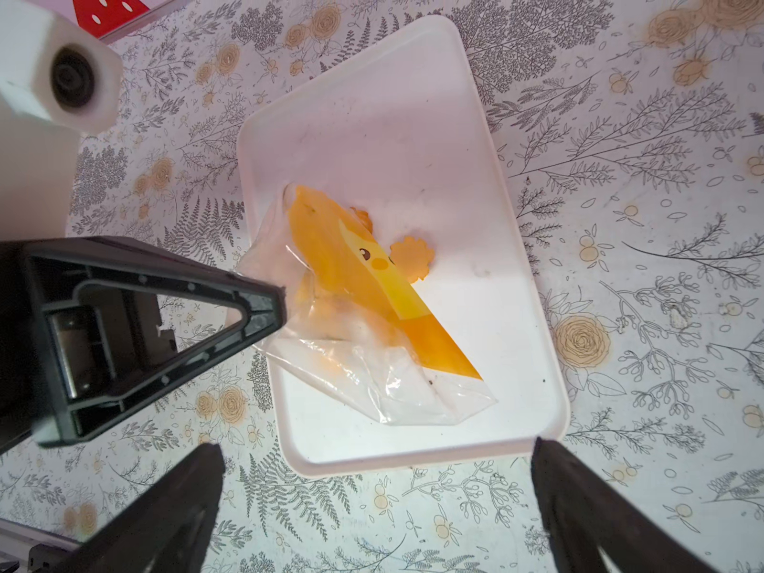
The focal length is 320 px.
How much space is there between your fingertips and the white tray seen at column 419, row 123? (Unit: centimeters) Format: JSON Answer: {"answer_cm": 30.3}
